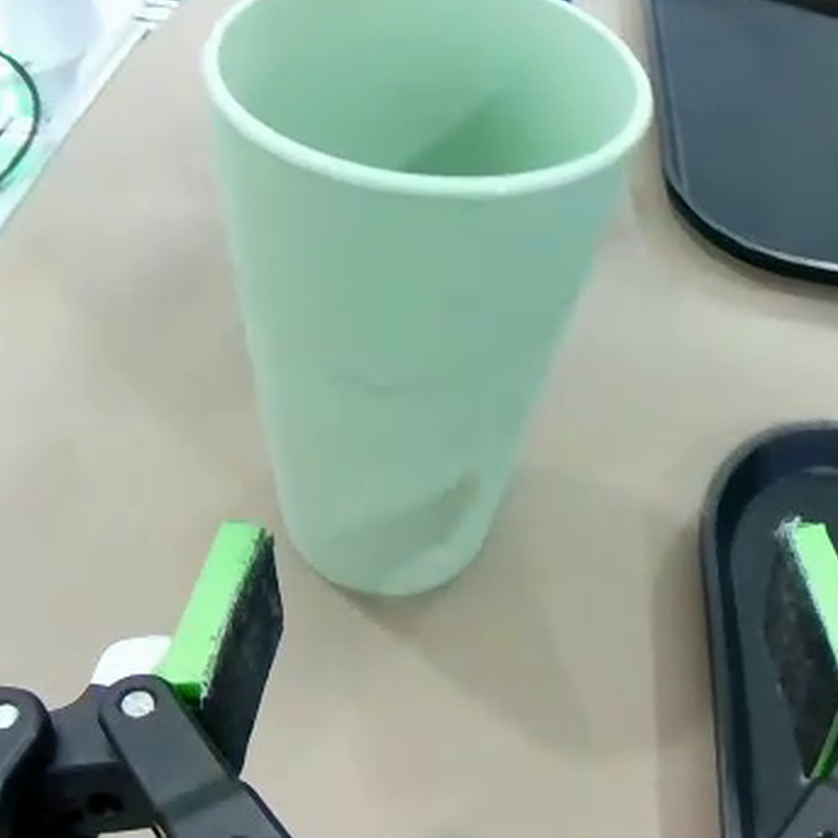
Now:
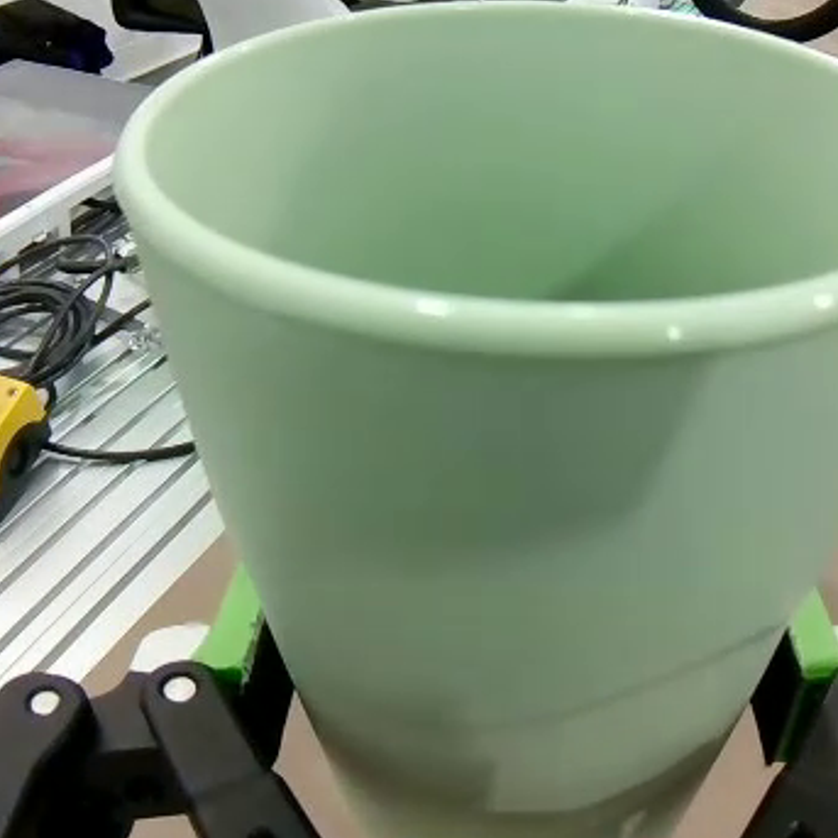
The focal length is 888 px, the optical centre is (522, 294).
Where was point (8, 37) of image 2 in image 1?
out of view
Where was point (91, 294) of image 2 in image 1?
out of view
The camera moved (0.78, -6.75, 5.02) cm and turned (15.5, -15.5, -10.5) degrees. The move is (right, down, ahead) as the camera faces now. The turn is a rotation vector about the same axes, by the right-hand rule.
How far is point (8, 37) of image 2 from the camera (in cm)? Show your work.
Same point in image 1: out of view, so can't triangulate
Depth by eye ≈ 210.3 cm
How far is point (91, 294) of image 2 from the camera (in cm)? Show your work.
Same point in image 1: out of view, so can't triangulate
Depth by eye ≈ 64.1 cm
